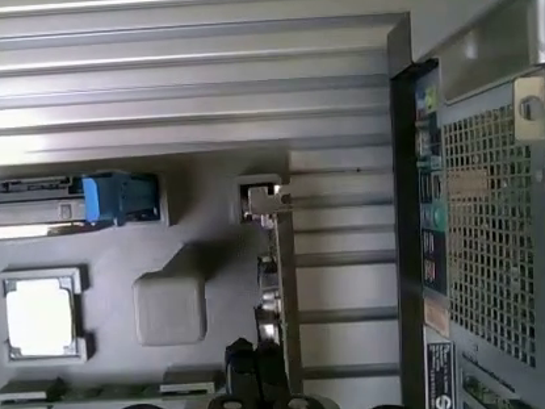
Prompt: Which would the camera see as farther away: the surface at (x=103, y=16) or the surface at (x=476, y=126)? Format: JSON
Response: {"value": "surface at (x=103, y=16)"}

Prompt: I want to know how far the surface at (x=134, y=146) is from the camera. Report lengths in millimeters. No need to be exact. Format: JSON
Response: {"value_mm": 348}

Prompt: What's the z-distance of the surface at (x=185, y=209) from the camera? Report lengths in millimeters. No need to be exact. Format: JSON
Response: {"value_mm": 342}

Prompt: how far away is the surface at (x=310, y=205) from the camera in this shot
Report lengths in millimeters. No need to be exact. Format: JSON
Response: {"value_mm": 360}

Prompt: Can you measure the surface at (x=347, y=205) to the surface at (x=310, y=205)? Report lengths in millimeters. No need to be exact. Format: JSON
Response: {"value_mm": 25}

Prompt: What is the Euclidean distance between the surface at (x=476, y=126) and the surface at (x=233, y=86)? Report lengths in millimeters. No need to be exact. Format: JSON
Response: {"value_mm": 160}

